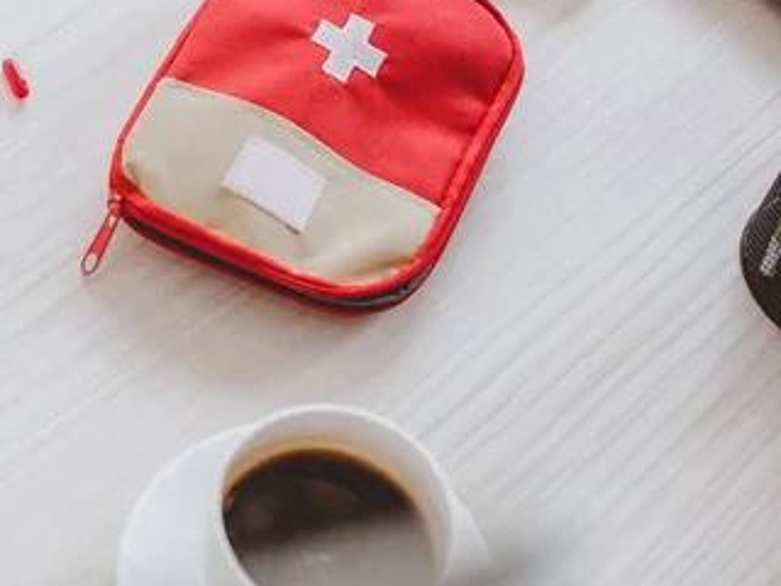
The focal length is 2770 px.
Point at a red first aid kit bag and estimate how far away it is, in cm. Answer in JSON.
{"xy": [320, 118], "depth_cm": 108.9}
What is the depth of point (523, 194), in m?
1.10
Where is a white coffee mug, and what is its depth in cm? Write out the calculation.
Pixel: (335, 438)
Opposite edges: (206, 567), (416, 440)
Apparent size = sqrt((416 - 206)**2 + (567 - 440)**2) = 245 px
Real size ~ 8.4 cm
Depth = focal length * real size / apparent size = 2770 * 8.4 / 245 = 95.0 cm
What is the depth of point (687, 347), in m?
1.07
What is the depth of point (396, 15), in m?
1.12
